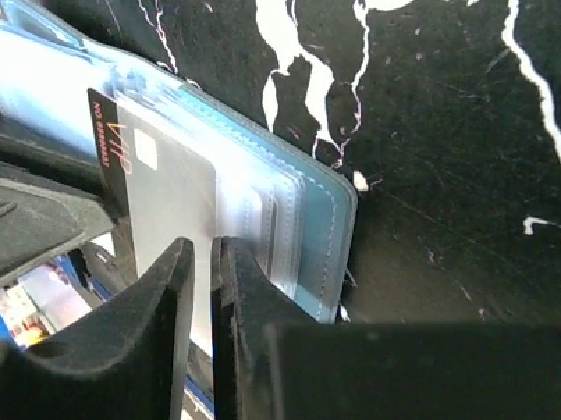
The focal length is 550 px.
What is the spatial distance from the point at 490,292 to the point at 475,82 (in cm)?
4.2

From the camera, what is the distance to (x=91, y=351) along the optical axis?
2.76 inches

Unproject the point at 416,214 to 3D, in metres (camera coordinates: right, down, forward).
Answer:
(0.026, 0.001, 0.108)

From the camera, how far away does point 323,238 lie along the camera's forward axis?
12.7 centimetres

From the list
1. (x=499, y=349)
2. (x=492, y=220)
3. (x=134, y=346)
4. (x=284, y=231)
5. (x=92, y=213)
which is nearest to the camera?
(x=499, y=349)

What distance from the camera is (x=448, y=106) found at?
0.089 m

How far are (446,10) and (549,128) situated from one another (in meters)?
0.022

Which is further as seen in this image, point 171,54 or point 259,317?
point 171,54

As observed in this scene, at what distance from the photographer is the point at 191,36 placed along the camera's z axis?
131mm

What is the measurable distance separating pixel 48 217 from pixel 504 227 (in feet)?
0.478

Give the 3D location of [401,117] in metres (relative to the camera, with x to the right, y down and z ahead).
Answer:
(0.021, -0.016, 0.098)

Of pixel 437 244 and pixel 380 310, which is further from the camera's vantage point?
pixel 380 310

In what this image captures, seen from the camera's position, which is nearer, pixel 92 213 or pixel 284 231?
pixel 284 231

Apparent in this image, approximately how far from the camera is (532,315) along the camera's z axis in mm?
101

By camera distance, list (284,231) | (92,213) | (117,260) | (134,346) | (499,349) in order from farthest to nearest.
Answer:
(117,260)
(92,213)
(284,231)
(134,346)
(499,349)

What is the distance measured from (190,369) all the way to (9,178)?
0.175 meters

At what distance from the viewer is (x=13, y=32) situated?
0.165 m

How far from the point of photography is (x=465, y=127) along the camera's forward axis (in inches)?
3.52

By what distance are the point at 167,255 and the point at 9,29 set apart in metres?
0.101

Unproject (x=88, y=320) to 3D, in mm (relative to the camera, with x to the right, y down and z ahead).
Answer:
(-30, 18, 85)

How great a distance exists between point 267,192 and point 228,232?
0.082 feet

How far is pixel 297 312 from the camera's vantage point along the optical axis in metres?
0.093

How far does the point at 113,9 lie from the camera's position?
0.151 metres
